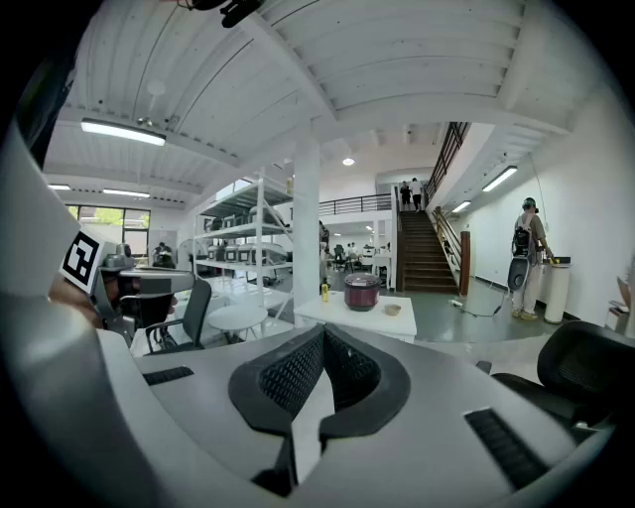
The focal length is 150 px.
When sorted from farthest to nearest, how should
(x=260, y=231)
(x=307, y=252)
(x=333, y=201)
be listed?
(x=333, y=201), (x=307, y=252), (x=260, y=231)

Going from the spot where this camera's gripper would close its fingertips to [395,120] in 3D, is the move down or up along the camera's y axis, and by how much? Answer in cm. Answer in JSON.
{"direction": "up", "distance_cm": 154.5}

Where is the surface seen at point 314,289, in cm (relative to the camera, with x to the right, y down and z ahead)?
(-13.2, 43.1, 173.5)

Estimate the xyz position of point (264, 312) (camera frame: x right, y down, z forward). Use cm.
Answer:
(-52.3, 51.1, 118.8)

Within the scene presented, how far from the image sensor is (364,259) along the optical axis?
6.36m

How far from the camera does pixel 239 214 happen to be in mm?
1661

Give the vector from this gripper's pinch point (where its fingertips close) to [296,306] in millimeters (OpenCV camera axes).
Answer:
(-331, 568, 1562)

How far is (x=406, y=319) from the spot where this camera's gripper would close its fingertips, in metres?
0.94

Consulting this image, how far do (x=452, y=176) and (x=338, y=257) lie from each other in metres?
4.87

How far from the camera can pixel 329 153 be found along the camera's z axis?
705.9cm

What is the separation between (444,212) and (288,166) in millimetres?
7044

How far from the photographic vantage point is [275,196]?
5.806 feet

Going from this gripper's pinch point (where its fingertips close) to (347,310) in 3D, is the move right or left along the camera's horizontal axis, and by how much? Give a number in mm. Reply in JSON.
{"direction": "right", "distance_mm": 168}

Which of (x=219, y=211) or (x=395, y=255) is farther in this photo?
(x=395, y=255)

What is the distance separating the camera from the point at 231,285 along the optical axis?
2106 millimetres

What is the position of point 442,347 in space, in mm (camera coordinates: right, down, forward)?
(1096, 893, 1051)

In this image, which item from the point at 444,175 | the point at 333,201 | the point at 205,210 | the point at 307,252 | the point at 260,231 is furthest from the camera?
the point at 333,201

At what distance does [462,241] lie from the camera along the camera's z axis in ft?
7.74

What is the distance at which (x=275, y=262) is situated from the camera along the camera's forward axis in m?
1.56

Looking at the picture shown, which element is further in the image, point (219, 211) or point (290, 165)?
point (290, 165)

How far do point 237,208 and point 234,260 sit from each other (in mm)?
775

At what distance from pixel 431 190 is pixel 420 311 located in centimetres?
525.4

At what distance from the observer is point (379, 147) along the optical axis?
6550mm

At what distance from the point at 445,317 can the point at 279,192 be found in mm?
2751

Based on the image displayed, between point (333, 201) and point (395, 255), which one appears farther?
point (333, 201)

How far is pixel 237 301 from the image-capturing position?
4.950ft

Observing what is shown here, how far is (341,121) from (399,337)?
2.12 m
